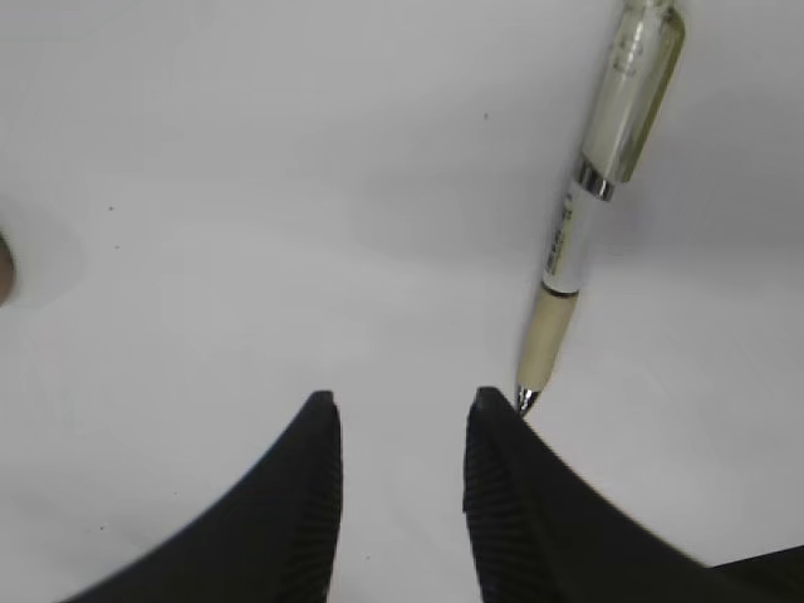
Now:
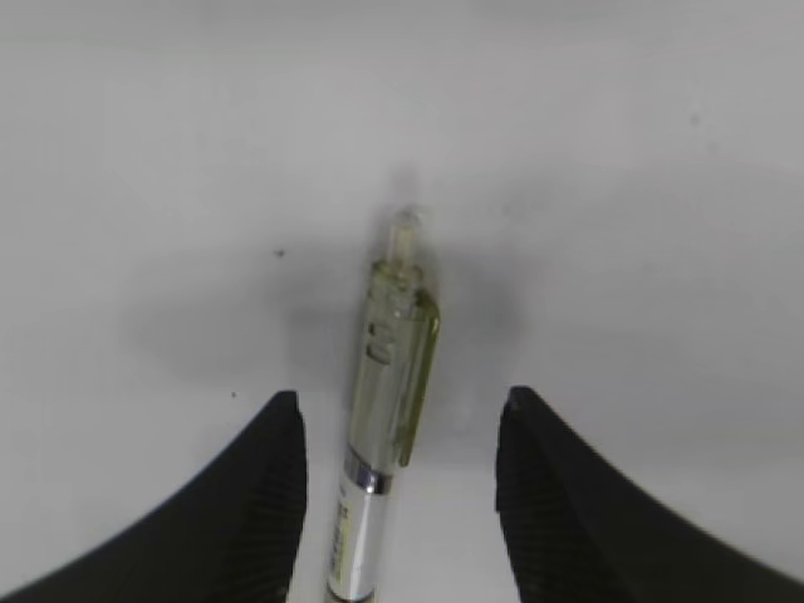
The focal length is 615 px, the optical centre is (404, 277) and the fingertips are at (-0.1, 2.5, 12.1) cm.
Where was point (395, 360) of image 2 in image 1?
[640, 70]
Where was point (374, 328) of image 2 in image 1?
[625, 42]
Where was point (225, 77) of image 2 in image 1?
out of view
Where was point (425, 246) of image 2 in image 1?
out of view
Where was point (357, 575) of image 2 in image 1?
[570, 271]
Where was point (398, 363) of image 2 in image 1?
[643, 72]
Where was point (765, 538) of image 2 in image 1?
out of view
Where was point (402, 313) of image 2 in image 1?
[652, 27]
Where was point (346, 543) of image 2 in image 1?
[565, 242]
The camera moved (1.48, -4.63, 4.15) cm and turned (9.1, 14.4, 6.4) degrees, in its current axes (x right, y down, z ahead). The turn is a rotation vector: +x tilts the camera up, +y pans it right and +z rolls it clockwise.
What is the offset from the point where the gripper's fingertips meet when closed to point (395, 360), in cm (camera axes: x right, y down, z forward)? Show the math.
In image 1: (640, 70)
Lens distortion: small
Without the rotation = (640, 70) rotated by (-9.1, -14.4, -6.4) degrees = (453, 168)
Shift in y = 168 − 360 = -192 px
Pixels from centre = 168 − 277 = -109 px
Depth = (focal length × move down − pixels from centre × move ahead) ÷ shift = (615 × (-4.63) − (-109) × 4.15) ÷ (-192) = (-2847.45 − (-452.35)) ÷ (-192) = -2395.1 ÷ (-192) = 12.5 cm
Right of the camera = (x − centre x) × depth ÷ focal length = (395 − 404) × 12.5 ÷ 615 = -0.2 cm
Down from the camera = (y − centre y) × depth ÷ focal length = (360 − 277) × 12.5 ÷ 615 = 1.7 cm
Offset = (right, down, depth) − fingertips = (-0.2, 1.7, 12.5) − (-0.1, 2.5, 12.1) = (-0.1, -0.8, 0.4) cm
Between the fingers? maybe
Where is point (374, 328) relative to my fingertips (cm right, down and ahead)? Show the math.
In image 1: (625, 42)
Lens distortion: small
Without the rotation = (625, 42) rotated by (-9.1, -14.4, -6.4) degrees = (436, 145)
Shift in y = 145 − 328 = -183 px
Pixels from centre = 145 − 277 = -132 px
Depth = (focal length × move down − pixels from centre × move ahead) ÷ shift = (615 × (-4.63) − (-132) × 4.15) ÷ (-183) = (-2847.45 − (-547.8)) ÷ (-183) = -2299.65 ÷ (-183) = 12.6 cm
Right of the camera = (x − centre x) × depth ÷ focal length = (374 − 404) × 12.6 ÷ 615 = -0.6 cm
Down from the camera = (y − centre y) × depth ÷ focal length = (328 − 277) × 12.6 ÷ 615 = 1.0 cm
Offset = (right, down, depth) − fingertips = (-0.6, 1.0, 12.6) − (-0.1, 2.5, 12.1) = (-0.5, -1.5, 0.5) cm
Between the fingers? maybe
